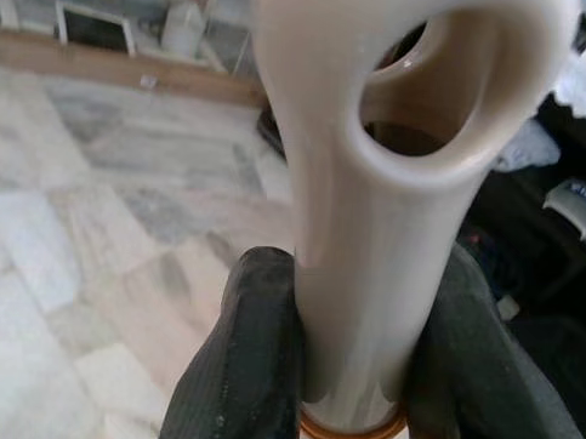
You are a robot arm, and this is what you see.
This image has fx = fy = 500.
> If I'm looking through this camera, how far away is the point at (x=314, y=283) (millimetres)? A rough figure will do. Number only.
68
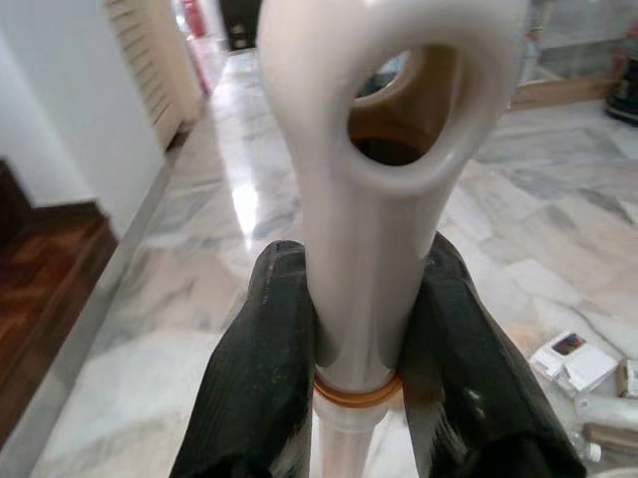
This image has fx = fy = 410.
> If I'm looking through this camera, how far away is the point at (x=474, y=306) (millimetres)? A rough figure will do. Number only.
69
